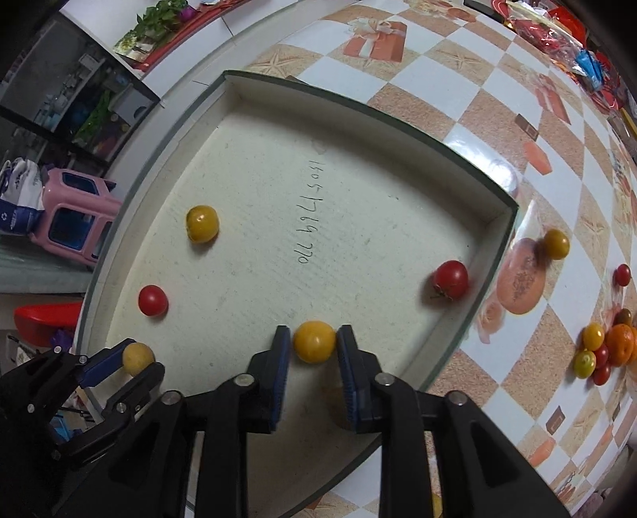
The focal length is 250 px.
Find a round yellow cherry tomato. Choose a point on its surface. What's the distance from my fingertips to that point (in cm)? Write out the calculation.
Where the fingertips would meet: at (314, 339), depth: about 12.9 cm
Round yellow cherry tomato: at (314, 341), depth: about 11.1 cm
Forward = object depth - fingertip depth = 11.1 - 12.9 = -1.8 cm
Right of the fingertips: about 0.0 cm
Down from the fingertips: about -0.4 cm
Straight-line distance = sqrt(forward^2 + right^2 + down^2) = sqrt((-1.8)^2 + 0.0^2 + (-0.4)^2) = 1.8 cm
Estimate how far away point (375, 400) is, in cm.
6.8
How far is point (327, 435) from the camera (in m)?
0.125
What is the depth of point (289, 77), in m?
0.154
